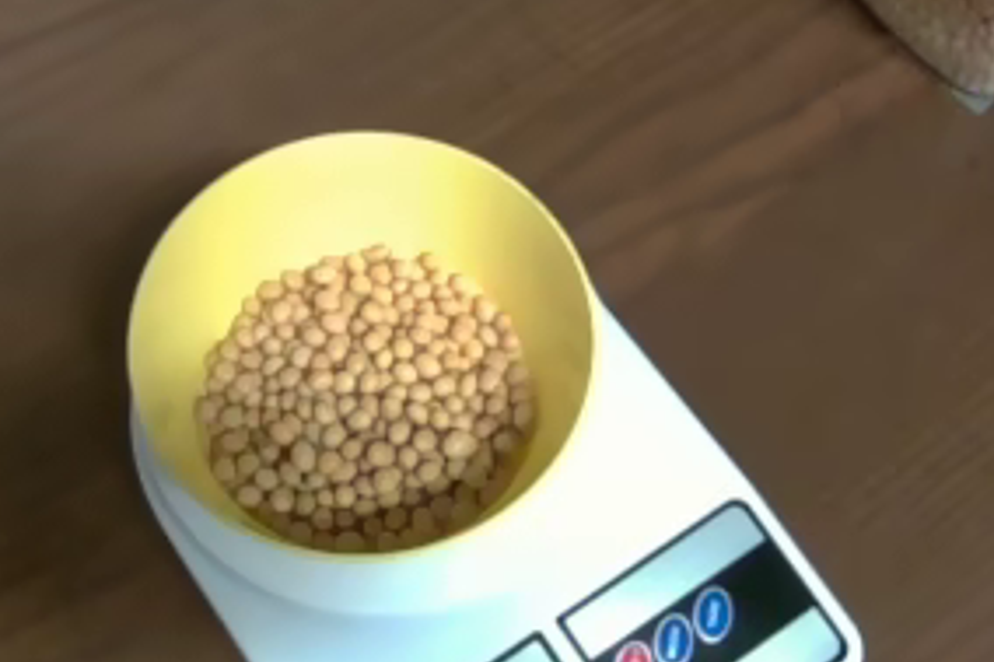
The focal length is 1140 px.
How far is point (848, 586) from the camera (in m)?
0.351
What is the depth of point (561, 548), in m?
0.333
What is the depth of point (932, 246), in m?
0.389
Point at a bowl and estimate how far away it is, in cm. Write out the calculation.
Position in the image: (341, 194)
Opposite edges: (364, 134), (364, 611)
Size in the image = 611 - 134 = 477 px
Physical size ≈ 12.9 cm
Distance = focal length * physical size / size in the image = 1140 * 12.9 / 477 = 30.8 cm
